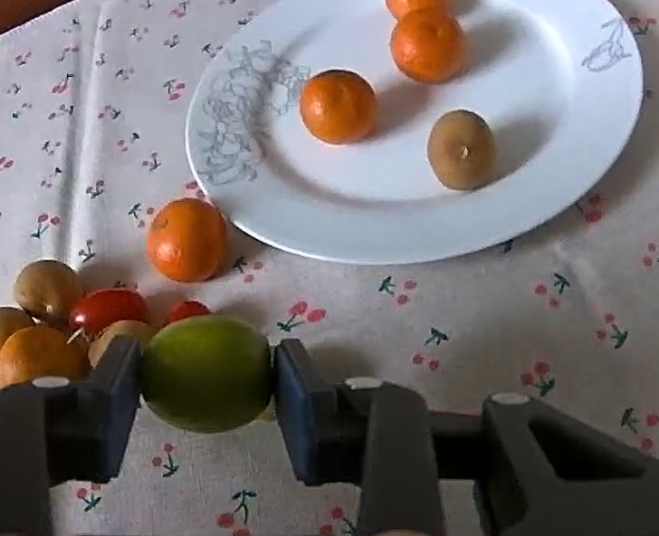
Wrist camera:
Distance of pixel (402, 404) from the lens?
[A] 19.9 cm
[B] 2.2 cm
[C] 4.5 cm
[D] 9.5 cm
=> D
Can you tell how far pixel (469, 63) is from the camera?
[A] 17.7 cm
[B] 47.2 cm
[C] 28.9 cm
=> C
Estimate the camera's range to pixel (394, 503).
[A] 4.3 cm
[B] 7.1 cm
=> B
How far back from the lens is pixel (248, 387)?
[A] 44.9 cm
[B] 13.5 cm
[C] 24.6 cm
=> B
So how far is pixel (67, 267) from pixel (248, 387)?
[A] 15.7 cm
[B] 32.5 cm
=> A
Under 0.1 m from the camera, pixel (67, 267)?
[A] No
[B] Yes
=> A
